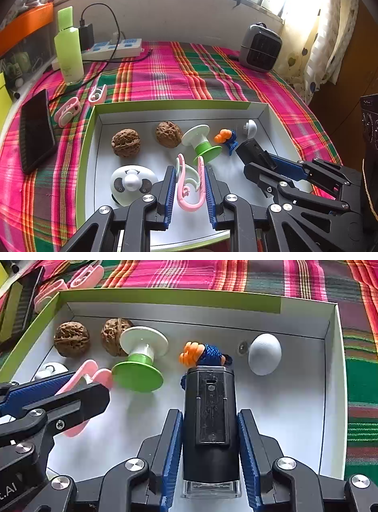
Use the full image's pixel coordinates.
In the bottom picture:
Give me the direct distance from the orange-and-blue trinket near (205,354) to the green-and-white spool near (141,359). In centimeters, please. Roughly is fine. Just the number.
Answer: 4
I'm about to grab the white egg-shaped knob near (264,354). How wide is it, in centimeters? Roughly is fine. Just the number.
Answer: 2
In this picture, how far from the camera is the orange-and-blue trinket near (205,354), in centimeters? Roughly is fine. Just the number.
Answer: 15
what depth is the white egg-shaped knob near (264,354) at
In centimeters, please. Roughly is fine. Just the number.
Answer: 14
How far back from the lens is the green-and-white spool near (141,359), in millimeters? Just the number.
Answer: 147
